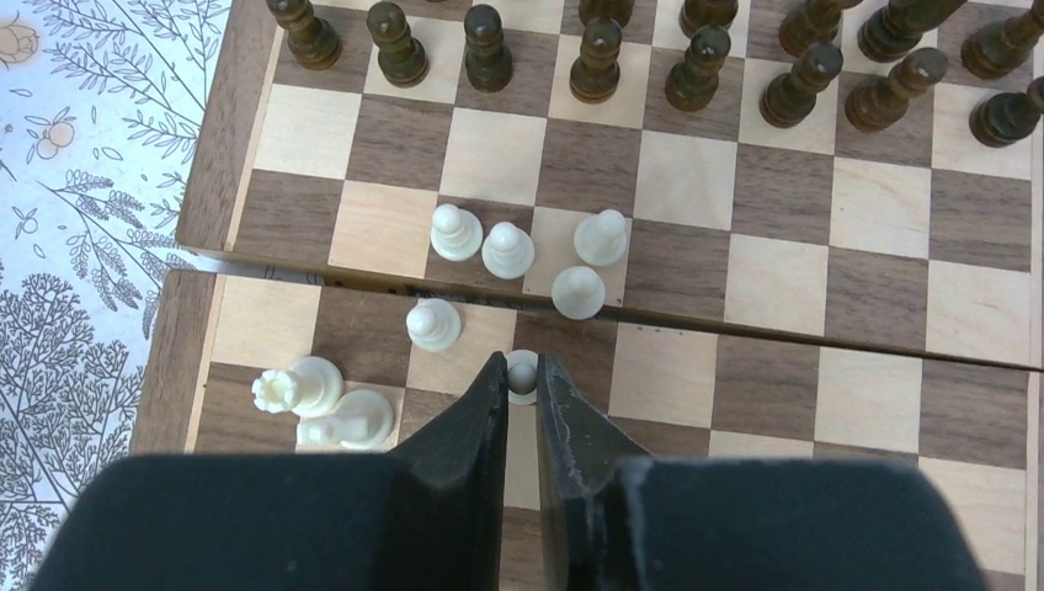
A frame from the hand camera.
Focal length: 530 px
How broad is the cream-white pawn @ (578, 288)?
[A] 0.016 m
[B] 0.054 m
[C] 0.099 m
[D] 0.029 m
[A] 0.016 m
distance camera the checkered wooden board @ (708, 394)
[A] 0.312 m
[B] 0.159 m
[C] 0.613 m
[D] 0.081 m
[B] 0.159 m
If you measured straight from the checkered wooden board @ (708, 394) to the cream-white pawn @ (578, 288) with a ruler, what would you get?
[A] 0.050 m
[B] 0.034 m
[A] 0.050 m
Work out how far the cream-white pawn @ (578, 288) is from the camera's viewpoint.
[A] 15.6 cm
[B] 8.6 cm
[A] 15.6 cm
